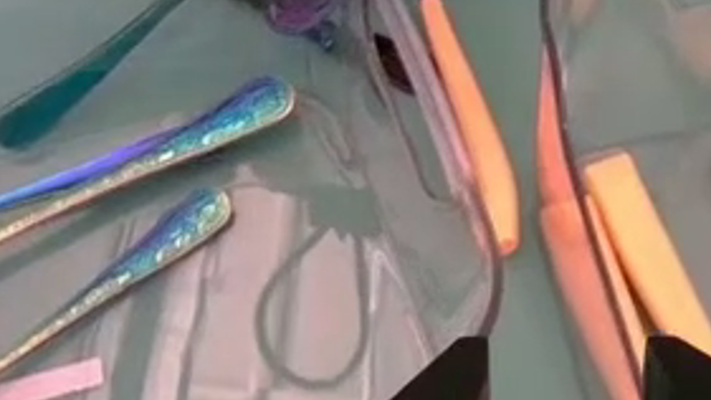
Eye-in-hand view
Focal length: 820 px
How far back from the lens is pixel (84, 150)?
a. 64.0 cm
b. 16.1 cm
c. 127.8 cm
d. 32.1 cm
d
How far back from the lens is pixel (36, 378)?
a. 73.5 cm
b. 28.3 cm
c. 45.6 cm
b
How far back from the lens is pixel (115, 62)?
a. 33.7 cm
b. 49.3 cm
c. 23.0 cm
a
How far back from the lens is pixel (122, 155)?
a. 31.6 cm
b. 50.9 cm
a
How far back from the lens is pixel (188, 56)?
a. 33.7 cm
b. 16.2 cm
a
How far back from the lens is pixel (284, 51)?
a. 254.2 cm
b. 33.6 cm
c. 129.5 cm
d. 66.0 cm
b
